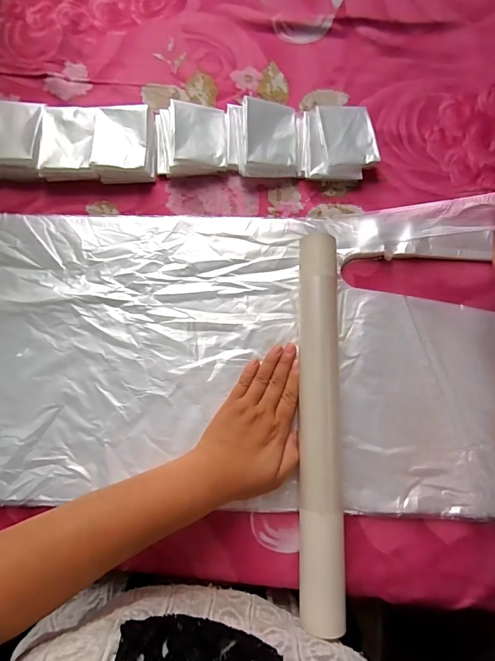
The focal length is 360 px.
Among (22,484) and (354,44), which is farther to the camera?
(354,44)

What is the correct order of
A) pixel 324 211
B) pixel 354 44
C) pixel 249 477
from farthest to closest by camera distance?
pixel 354 44 > pixel 324 211 > pixel 249 477

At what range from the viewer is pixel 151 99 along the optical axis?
470mm

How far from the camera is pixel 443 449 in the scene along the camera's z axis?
0.360 meters

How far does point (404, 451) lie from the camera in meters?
0.361

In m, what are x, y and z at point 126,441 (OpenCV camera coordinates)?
(-0.124, 0.114, 0.372)

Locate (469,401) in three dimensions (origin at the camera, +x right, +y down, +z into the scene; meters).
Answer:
(0.228, 0.072, 0.374)

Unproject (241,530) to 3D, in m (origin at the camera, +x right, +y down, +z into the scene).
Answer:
(-0.006, 0.196, 0.358)

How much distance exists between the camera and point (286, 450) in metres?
0.347

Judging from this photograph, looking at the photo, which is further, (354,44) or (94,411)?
(354,44)

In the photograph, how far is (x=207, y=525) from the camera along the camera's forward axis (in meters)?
0.361

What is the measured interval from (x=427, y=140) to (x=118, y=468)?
1.696ft

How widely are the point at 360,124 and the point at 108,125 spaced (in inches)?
11.77

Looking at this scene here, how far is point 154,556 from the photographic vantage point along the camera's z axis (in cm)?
35.3

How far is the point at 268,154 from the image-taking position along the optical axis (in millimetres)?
424

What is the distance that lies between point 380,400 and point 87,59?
1.853 ft

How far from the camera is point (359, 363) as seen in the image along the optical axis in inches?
15.11

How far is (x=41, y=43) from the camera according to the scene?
18.97 inches

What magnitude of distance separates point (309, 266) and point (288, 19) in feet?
1.194

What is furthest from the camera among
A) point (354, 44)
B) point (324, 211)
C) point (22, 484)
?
point (354, 44)

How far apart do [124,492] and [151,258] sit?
243 millimetres

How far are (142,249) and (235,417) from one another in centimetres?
21.6

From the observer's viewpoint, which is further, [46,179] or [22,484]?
[46,179]
